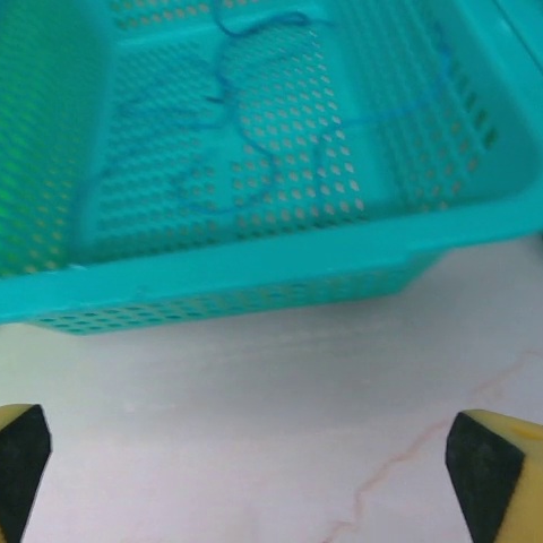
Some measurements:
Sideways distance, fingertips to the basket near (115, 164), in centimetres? Left 9.3 cm
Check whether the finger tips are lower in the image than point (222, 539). No
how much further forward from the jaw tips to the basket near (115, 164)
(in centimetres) 24.8 cm
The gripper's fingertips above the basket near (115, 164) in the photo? No
